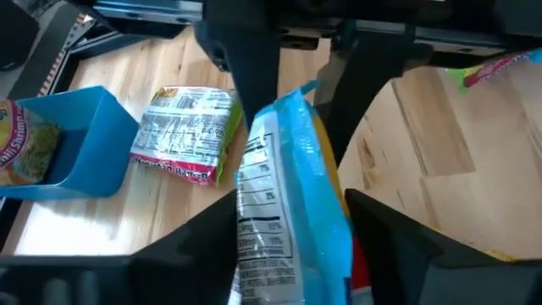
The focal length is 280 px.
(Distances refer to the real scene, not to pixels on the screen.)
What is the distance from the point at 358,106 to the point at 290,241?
0.196 ft

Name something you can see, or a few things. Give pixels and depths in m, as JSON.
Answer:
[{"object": "blue-edged packet", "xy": [284, 212], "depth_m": 0.075}]

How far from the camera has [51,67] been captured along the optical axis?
49.2 centimetres

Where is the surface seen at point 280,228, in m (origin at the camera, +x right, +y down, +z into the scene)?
(0.002, 0.020, 0.075)

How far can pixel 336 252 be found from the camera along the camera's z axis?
70 millimetres

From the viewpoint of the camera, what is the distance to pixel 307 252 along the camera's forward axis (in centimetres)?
7.2

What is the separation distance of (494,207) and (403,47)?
18.3cm

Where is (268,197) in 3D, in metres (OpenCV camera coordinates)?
(-0.001, 0.012, 0.078)

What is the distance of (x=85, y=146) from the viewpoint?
288 millimetres

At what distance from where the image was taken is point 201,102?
1.009 feet

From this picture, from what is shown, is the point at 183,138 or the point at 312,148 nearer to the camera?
the point at 312,148

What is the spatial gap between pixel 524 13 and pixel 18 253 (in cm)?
50.0

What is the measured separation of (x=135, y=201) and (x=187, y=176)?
8.3 centimetres

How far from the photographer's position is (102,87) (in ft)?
1.053

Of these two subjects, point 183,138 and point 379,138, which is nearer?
point 379,138

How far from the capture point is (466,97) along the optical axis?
0.247m

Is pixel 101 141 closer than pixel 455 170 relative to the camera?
No

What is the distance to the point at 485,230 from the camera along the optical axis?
0.199m
